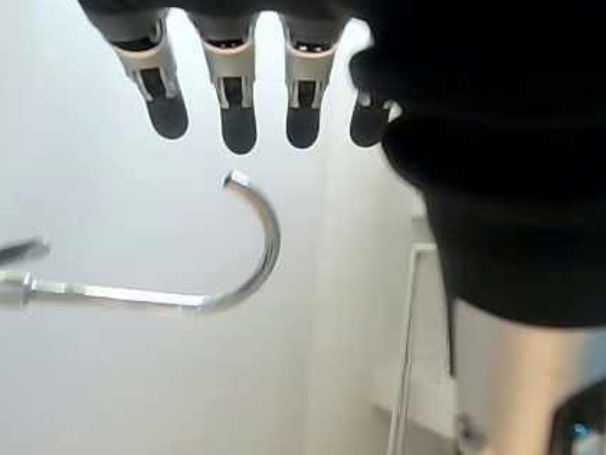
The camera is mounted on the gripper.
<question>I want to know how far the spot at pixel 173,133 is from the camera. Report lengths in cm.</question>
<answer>roughly 17.5 cm</answer>
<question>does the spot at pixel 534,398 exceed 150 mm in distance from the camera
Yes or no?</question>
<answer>no</answer>
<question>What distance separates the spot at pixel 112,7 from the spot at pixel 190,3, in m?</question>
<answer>roughly 0.015 m</answer>
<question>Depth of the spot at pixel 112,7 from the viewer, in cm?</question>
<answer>roughly 8.4 cm</answer>
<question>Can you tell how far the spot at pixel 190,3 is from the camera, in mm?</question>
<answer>roughly 82 mm</answer>
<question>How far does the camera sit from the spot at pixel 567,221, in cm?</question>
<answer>roughly 5.0 cm</answer>
